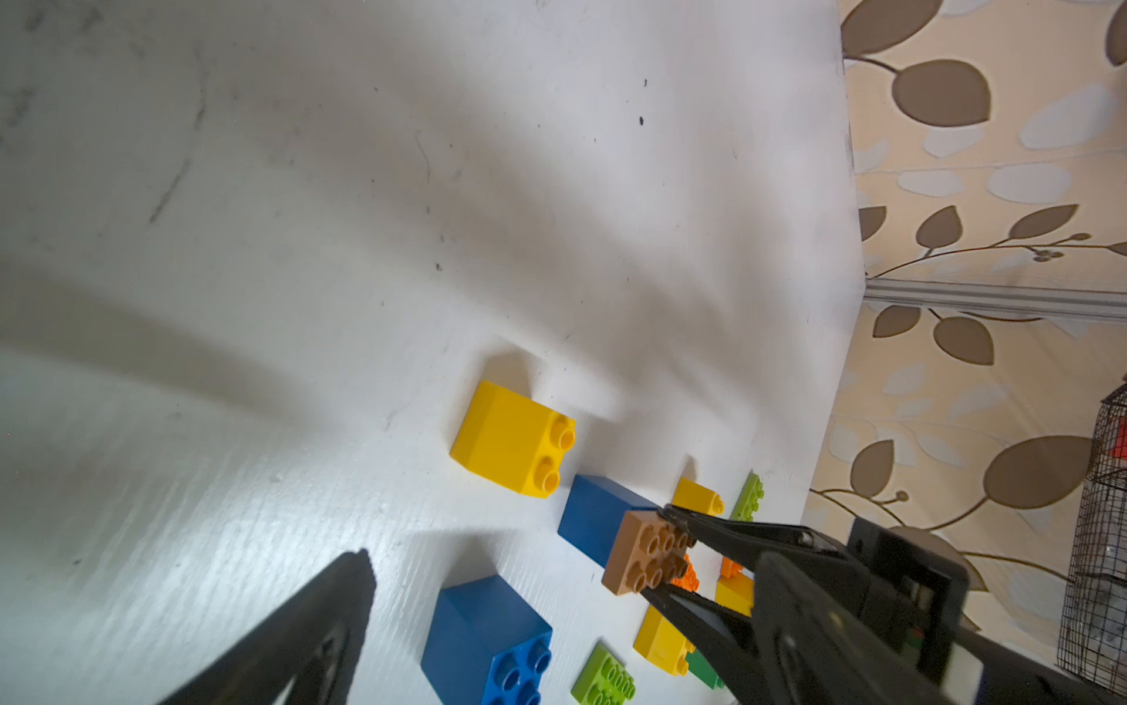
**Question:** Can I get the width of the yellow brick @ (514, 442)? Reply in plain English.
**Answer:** Edge to edge, the yellow brick @ (514, 442) spans 4.0 cm.

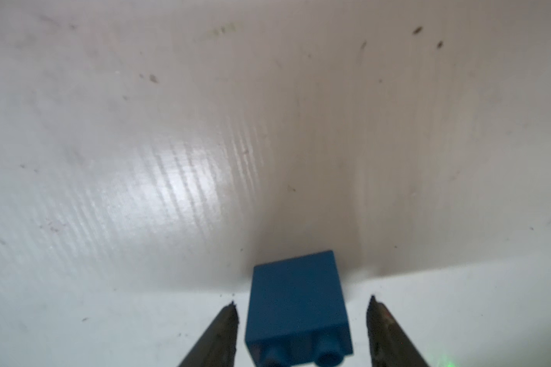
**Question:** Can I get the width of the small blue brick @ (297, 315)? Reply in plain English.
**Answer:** Edge to edge, the small blue brick @ (297, 315) spans 3.1 cm.

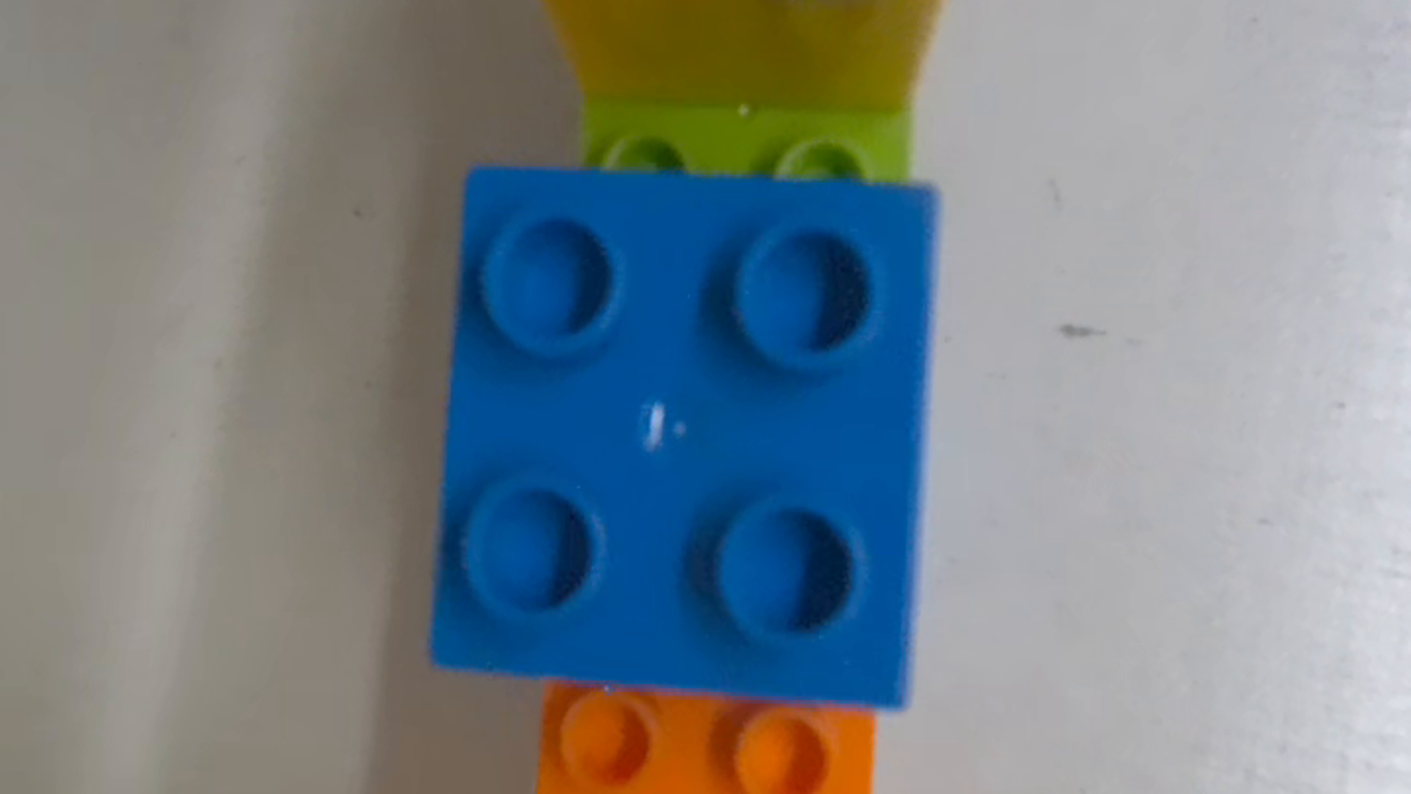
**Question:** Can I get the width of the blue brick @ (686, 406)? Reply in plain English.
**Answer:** Edge to edge, the blue brick @ (686, 406) spans 3.7 cm.

